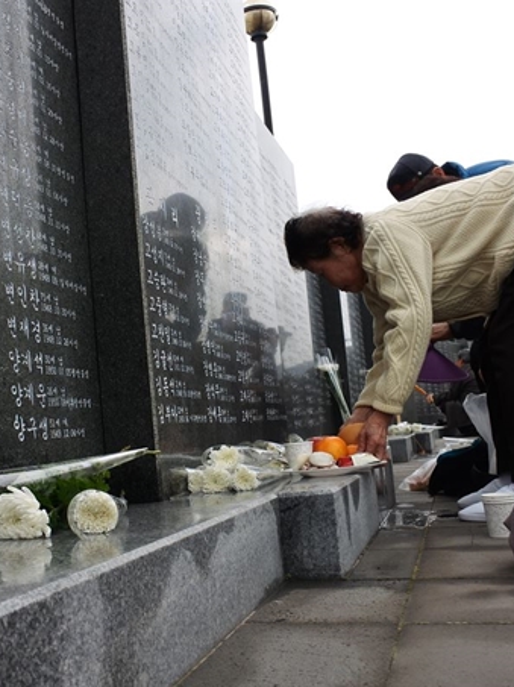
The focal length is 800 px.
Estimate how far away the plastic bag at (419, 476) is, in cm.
587.9
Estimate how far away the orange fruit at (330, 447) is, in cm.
412.1
